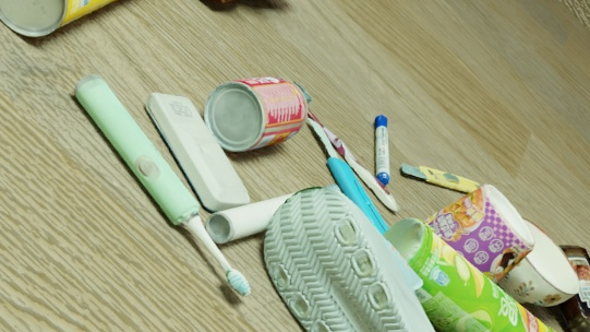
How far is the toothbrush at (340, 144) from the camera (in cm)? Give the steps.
Edge pixels: (298, 85), (399, 207)
Physical span across the line of sight ~ 17.5 cm
Span in pixels = sqrt((399 - 298)**2 + (207 - 85)**2) = 158 px
Focal length ~ 1000 px
Depth = focal length * physical span / span in pixels = 1000 * 17.5 / 158 = 110.8 cm
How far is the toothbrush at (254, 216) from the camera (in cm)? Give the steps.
Edge pixels: (207, 220), (290, 198)
Physical span across the line of sight ~ 7.8 cm
Span in pixels = sqrt((290 - 207)**2 + (220 - 198)**2) = 86 px
Depth = focal length * physical span / span in pixels = 1000 * 7.8 / 86 = 90.7 cm
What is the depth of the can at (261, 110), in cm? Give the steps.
Edge pixels: (203, 114), (307, 114)
Physical span across the line of sight ~ 9.9 cm
Span in pixels = 307 - 203 = 104 px
Depth = focal length * physical span / span in pixels = 1000 * 9.9 / 104 = 95.2 cm
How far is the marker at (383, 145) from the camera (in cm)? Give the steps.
Edge pixels: (380, 114), (383, 185)
Physical span across the line of sight ~ 8.3 cm
Span in pixels = sqrt((383 - 380)**2 + (185 - 114)**2) = 71 px
Depth = focal length * physical span / span in pixels = 1000 * 8.3 / 71 = 116.9 cm
